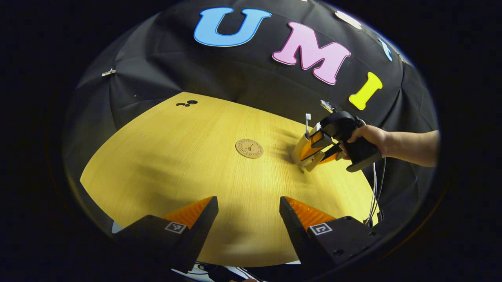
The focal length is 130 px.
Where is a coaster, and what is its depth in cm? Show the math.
Pixel: (249, 148)
Edges: (236, 143), (263, 154)
Size in the image = sqrt((263 - 236)**2 + (154 - 143)**2) = 29 px
True size ~ 9.1 cm
Distance = focal length * true size / size in the image = 130 * 9.1 / 29 = 40.8 cm
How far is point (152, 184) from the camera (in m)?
0.188
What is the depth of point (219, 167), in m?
0.292
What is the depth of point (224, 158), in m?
0.322
